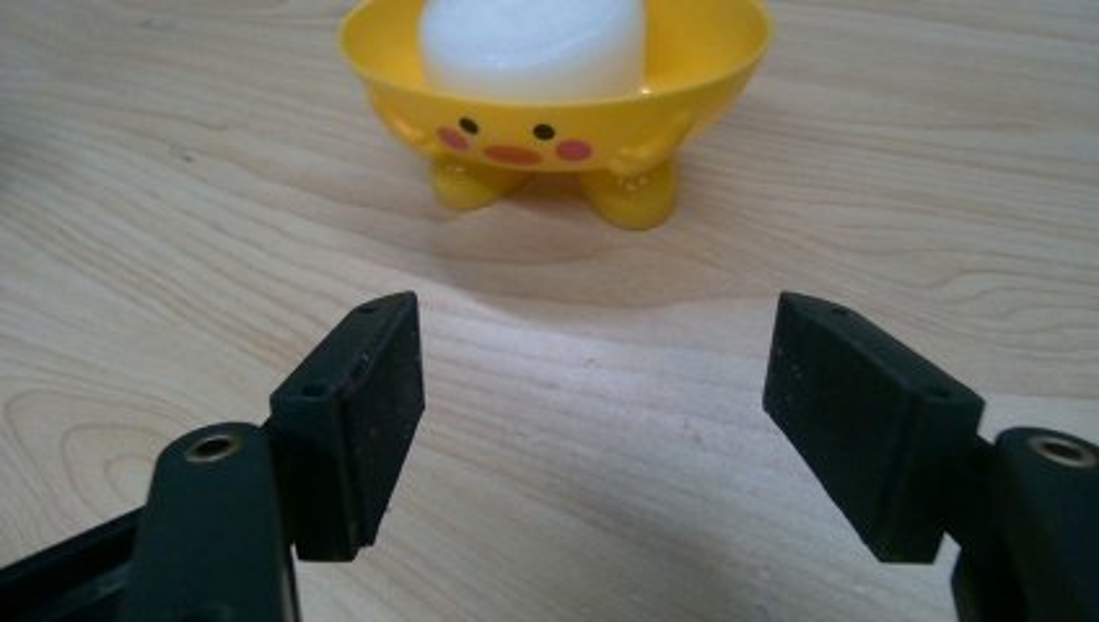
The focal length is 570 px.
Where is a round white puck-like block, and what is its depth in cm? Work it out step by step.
Pixel: (517, 50)
Edge pixels: (421, 50), (644, 50)
Apparent size = 644 - 421 = 223 px
True size ≈ 6.1 cm
Distance from the camera = focal length · true size / apparent size = 570 · 6.1 / 223 = 15.6 cm
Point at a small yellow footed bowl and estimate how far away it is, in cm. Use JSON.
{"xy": [491, 141], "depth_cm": 15.4}
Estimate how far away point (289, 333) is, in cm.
18.2
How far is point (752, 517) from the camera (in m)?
0.14
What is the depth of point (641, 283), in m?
0.17
